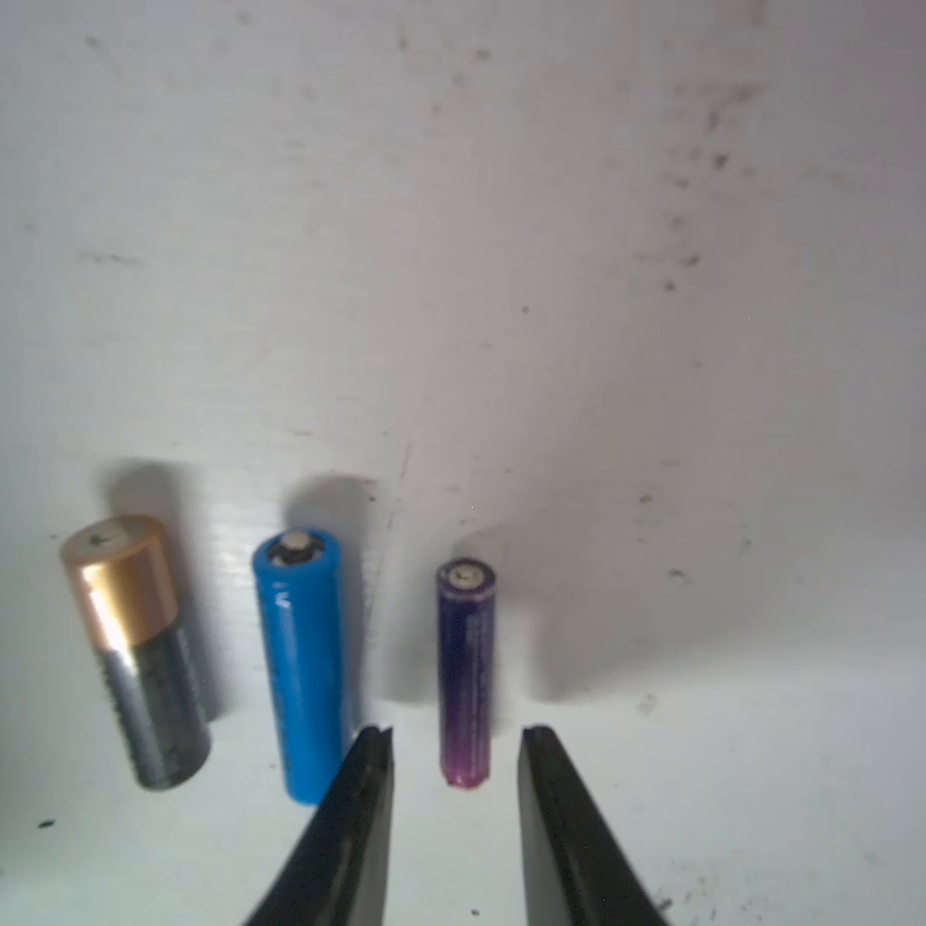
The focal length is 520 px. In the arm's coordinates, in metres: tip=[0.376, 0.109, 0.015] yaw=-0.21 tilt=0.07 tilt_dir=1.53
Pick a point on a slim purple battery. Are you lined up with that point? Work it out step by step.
Slim purple battery: pixel (465, 670)
Spot straight below the gripper: (445, 750)
Error right in the picture ≈ 0.003 m
Error up in the picture ≈ 0.018 m
Picture right, in the arm's axes = (cos(yaw), sin(yaw)) = (cos(-0.21), sin(-0.21)) = (0.978, -0.208)
Picture up, in the arm's axes = (-sin(yaw), cos(yaw)) = (0.208, 0.978)
Move = error right * picture right + error up * picture up = 0.003 * (0.978, -0.208) + 0.018 * (0.208, 0.978) = (0.007, 0.017) m
Goal = tip + move = (0.376, 0.109) + (0.007, 0.017) = (0.383, 0.126) m
Distance to move = sqrt(0.007^2 + 0.017^2) = 0.018 m
Lined up (within 0.02 m)? 0.018 < 0.02, so yes
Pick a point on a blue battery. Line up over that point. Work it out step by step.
Blue battery: pixel (306, 667)
Spot straight below the gripper: (445, 750)
Error right in the picture ≈ -0.022 m
Error up in the picture ≈ 0.022 m
Picture right, in the arm's axes = (cos(yaw), sin(yaw)) = (cos(-0.21), sin(-0.21)) = (0.978, -0.208)
Picture up, in the arm's axes = (-sin(yaw), cos(yaw)) = (0.208, 0.978)
Move = error right * picture right + error up * picture up = -0.022 * (0.978, -0.208) + 0.022 * (0.208, 0.978) = (-0.017, 0.026) m
Goal = tip + move = (0.376, 0.109) + (-0.017, 0.026) = (0.359, 0.135) m
Distance to move = sqrt((-0.017)^2 + 0.026^2) = 0.031 m
Lined up to begin with (within 0.02 m)? 0.031 >= 0.02, so no
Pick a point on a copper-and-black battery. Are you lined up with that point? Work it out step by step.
Copper-and-black battery: pixel (140, 649)
Spot straight below the gripper: (445, 750)
Error right in the picture ≈ -0.049 m
Error up in the picture ≈ 0.024 m
Picture right, in the arm's axes = (cos(yaw), sin(yaw)) = (cos(-0.21), sin(-0.21)) = (0.978, -0.208)
Picture up, in the arm's axes = (-sin(yaw), cos(yaw)) = (0.208, 0.978)
Move = error right * picture right + error up * picture up = -0.049 * (0.978, -0.208) + 0.024 * (0.208, 0.978) = (-0.043, 0.034) m
Goal = tip + move = (0.376, 0.109) + (-0.043, 0.034) = (0.333, 0.143) m
Distance to move = sqrt((-0.043)^2 + 0.034^2) = 0.055 m
Lined up (within 0.02 m)? 0.055 >= 0.02, so no
